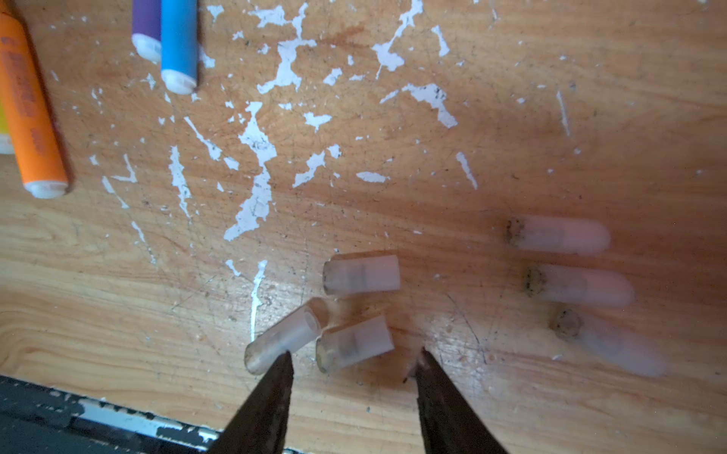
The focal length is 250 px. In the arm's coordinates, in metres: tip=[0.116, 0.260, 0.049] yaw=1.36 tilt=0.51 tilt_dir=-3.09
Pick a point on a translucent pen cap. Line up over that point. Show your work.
Translucent pen cap: pixel (359, 342)
Going straight down, the gripper lands at: (361, 332)
Gap right in the image ≈ -0.001 m
Gap up in the image ≈ -0.005 m
Image right, in the arm's axes = (cos(yaw), sin(yaw)) = (cos(1.36), sin(1.36)) = (0.209, 0.978)
Image up, in the arm's axes = (-sin(yaw), cos(yaw)) = (-0.978, 0.209)
Move = gap right * image right + gap up * image up = -0.001 * (0.209, 0.978) + (-0.005) * (-0.978, 0.209) = (0.005, -0.002) m
Target = tip + move = (0.116, 0.260) + (0.005, -0.002) = (0.121, 0.258) m
Length of the move = sqrt(0.005^2 + (-0.002)^2) = 0.005 m
Lined up to begin with (within 0.02 m)? 0.005 < 0.02, so yes
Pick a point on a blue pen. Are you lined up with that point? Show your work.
Blue pen: pixel (185, 79)
Going straight down, the gripper lands at: (361, 332)
Gap right in the image ≈ -0.090 m
Gap up in the image ≈ 0.119 m
Image right, in the arm's axes = (cos(yaw), sin(yaw)) = (cos(1.36), sin(1.36)) = (0.209, 0.978)
Image up, in the arm's axes = (-sin(yaw), cos(yaw)) = (-0.978, 0.209)
Move = gap right * image right + gap up * image up = -0.090 * (0.209, 0.978) + 0.119 * (-0.978, 0.209) = (-0.135, -0.063) m
Target = tip + move = (0.116, 0.260) + (-0.135, -0.063) = (-0.019, 0.197) m
Length of the move = sqrt((-0.135)^2 + (-0.063)^2) = 0.149 m
Lined up (within 0.02 m)? 0.149 >= 0.02, so no
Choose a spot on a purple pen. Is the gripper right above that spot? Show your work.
Purple pen: pixel (147, 36)
Going straight down, the gripper lands at: (361, 332)
Gap right in the image ≈ -0.107 m
Gap up in the image ≈ 0.139 m
Image right, in the arm's axes = (cos(yaw), sin(yaw)) = (cos(1.36), sin(1.36)) = (0.209, 0.978)
Image up, in the arm's axes = (-sin(yaw), cos(yaw)) = (-0.978, 0.209)
Move = gap right * image right + gap up * image up = -0.107 * (0.209, 0.978) + 0.139 * (-0.978, 0.209) = (-0.158, -0.076) m
Target = tip + move = (0.116, 0.260) + (-0.158, -0.076) = (-0.042, 0.184) m
Length of the move = sqrt((-0.158)^2 + (-0.076)^2) = 0.175 m
Lined up (within 0.02 m)? 0.175 >= 0.02, so no
